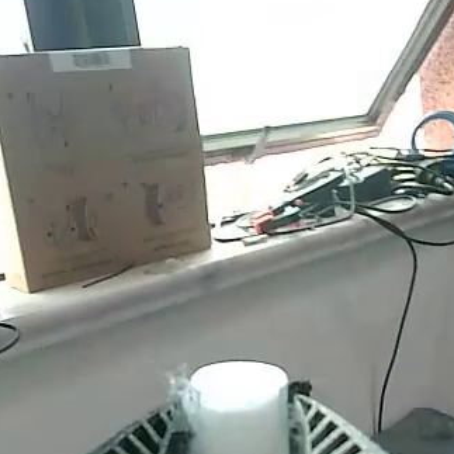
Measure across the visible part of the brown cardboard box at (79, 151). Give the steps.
Actual span ≈ 18.7 cm
Endpoints: (71, 51), (91, 276)
Span in pixels = √((91 − 71)² + (276 − 51)²) = 226 px
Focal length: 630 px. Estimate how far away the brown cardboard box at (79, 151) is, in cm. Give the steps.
Depth = focal length × actual span ÷ span in pixels = 630 × 18.7 ÷ 226 = 52.1 cm
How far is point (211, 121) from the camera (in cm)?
119.0
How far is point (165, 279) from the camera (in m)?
0.527
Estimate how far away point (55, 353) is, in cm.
49.8
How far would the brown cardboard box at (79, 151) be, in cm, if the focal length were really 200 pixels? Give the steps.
Depth = focal length × actual span ÷ span in pixels = 200 × 18.7 ÷ 226 = 16.5 cm
